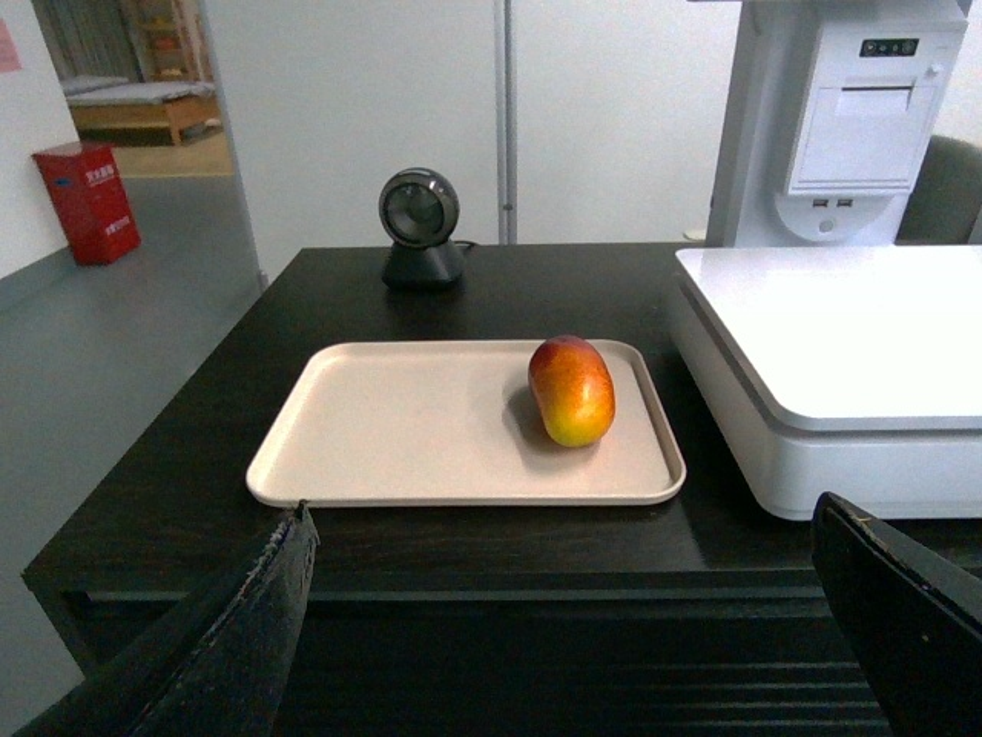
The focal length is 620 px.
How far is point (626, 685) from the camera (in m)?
0.405
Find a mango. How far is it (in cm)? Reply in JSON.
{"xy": [573, 390], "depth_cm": 44.7}
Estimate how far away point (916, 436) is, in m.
0.352
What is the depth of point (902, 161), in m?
0.584
